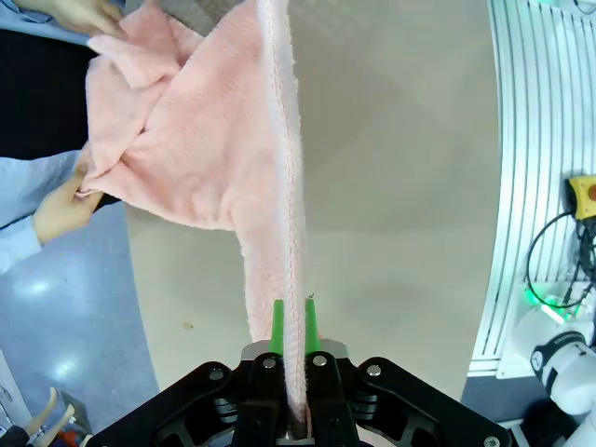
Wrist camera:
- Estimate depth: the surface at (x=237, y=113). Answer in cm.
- 45.2 centimeters.
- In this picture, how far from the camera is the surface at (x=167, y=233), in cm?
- 52.8 centimeters.
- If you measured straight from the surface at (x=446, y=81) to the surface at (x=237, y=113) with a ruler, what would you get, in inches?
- 11.7 inches.
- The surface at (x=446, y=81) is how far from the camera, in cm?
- 40.6 centimeters.
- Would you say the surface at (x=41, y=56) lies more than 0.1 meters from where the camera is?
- Yes.
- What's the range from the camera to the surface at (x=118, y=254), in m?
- 1.609 meters.
